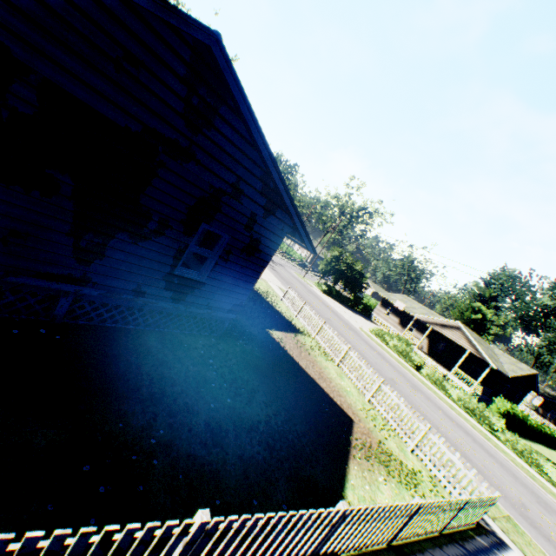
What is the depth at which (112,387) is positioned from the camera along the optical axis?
219 inches

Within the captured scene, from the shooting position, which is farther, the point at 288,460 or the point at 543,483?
the point at 543,483

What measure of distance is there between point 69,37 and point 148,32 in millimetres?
1213

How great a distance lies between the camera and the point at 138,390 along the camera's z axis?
586 cm

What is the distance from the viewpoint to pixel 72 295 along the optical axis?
6.13 metres

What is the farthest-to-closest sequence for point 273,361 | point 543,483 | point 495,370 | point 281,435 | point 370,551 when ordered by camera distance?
point 495,370 > point 543,483 > point 273,361 > point 281,435 > point 370,551

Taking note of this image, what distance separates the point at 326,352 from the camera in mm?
15812

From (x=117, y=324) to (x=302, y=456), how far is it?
5798 millimetres

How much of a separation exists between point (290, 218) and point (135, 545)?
8129 millimetres

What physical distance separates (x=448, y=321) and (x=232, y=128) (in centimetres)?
3667

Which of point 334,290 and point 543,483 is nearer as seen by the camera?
point 543,483

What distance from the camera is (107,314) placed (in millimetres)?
6973

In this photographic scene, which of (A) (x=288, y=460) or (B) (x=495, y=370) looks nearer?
(A) (x=288, y=460)

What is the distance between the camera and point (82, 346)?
607 centimetres

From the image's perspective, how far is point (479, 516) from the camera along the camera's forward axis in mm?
8430

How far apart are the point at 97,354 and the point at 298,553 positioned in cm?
531

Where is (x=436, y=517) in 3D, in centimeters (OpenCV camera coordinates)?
(377, 569, 661)

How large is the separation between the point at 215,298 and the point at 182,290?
49.8 inches

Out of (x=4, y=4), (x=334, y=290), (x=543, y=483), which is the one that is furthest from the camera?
(x=334, y=290)

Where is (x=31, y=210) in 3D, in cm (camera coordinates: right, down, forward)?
(-438, -120, 495)

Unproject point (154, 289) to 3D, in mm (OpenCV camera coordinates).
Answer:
(-3277, 310, 7359)

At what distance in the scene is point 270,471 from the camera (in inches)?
234

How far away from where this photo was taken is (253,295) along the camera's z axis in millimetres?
17797
